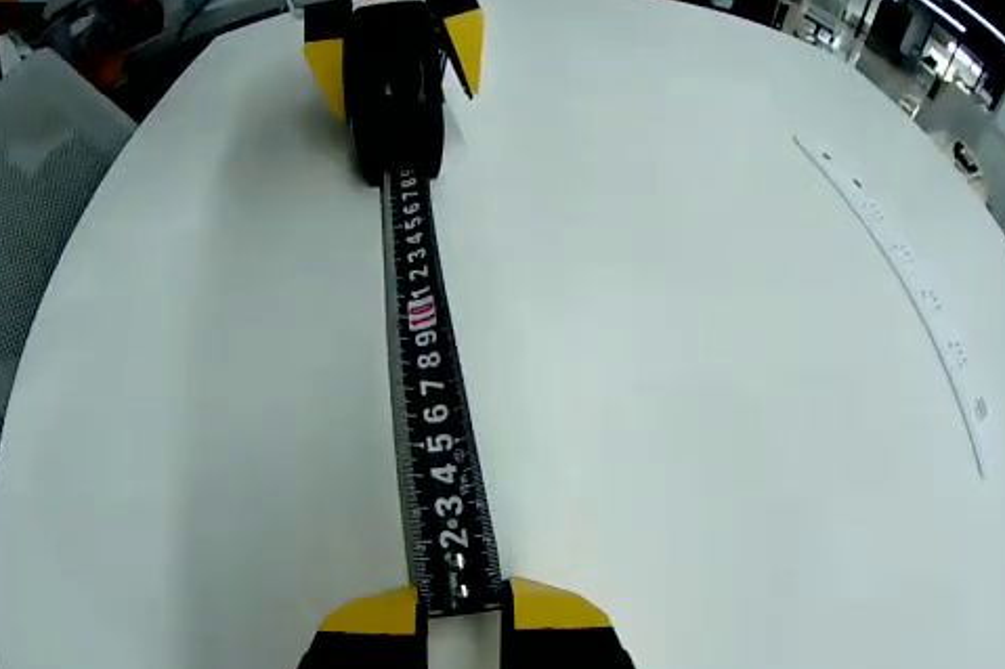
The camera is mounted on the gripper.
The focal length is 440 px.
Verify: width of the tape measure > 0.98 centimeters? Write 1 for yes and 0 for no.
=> 1
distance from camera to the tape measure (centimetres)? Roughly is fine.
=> The camera is 12 centimeters from the tape measure.
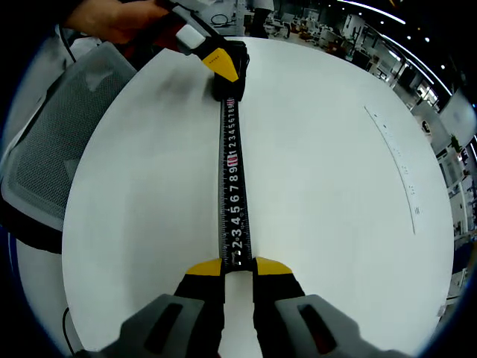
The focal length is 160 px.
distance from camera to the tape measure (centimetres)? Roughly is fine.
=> The camera is 12 centimeters from the tape measure.
